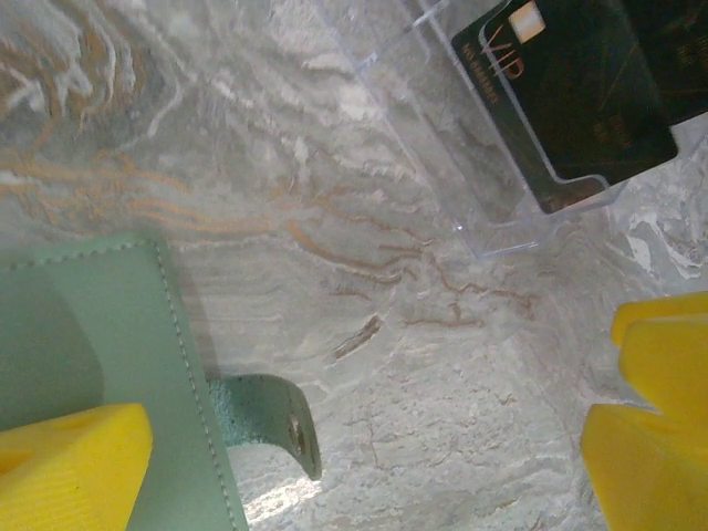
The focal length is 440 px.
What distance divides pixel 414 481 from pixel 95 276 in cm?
13.6

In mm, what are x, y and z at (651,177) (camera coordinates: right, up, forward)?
(215, 65, 316)

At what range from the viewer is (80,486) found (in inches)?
2.87

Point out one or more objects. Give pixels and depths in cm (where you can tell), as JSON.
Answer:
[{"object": "card holder", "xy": [100, 321], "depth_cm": 11.7}, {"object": "clear tray", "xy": [443, 145]}]

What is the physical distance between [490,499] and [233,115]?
0.192 meters

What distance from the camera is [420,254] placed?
18.3 centimetres

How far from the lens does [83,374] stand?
0.372 ft

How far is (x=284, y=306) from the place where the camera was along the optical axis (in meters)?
0.147

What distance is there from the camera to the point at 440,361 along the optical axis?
0.605 ft

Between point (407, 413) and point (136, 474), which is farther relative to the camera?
point (407, 413)

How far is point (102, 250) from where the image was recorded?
0.118 meters

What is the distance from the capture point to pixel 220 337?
134mm

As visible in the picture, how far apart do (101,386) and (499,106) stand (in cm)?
18.2

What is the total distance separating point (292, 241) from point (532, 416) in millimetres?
153

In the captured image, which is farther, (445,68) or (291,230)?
(445,68)

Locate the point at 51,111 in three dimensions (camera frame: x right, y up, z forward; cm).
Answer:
(-8.2, 4.1, 11.4)

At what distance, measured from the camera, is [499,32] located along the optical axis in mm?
170

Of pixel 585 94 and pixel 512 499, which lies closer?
pixel 585 94
